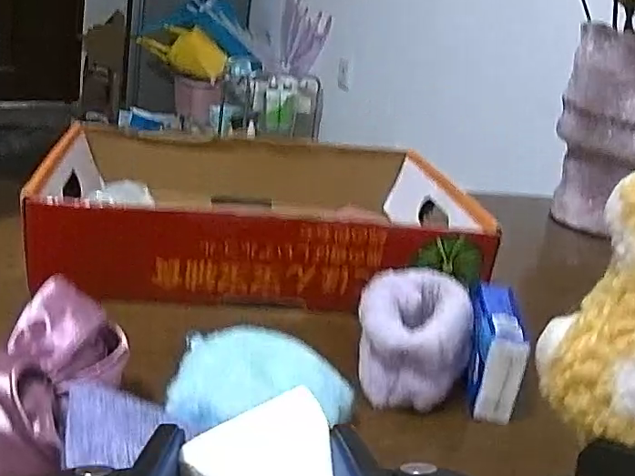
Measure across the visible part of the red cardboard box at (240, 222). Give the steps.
True size ≈ 32.3 cm
Edge pixels: (21, 205), (498, 243)
Apparent size = sqrt((498 - 21)^2 + (243 - 205)^2) = 479 px
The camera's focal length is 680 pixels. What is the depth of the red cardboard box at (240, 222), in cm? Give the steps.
Depth = focal length * true size / apparent size = 680 * 32.3 / 479 = 45.9 cm
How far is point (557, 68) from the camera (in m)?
1.096
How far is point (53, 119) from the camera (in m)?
4.271
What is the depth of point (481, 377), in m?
0.358
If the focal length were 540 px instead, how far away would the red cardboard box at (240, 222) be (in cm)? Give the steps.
Depth = focal length * true size / apparent size = 540 * 32.3 / 479 = 36.4 cm
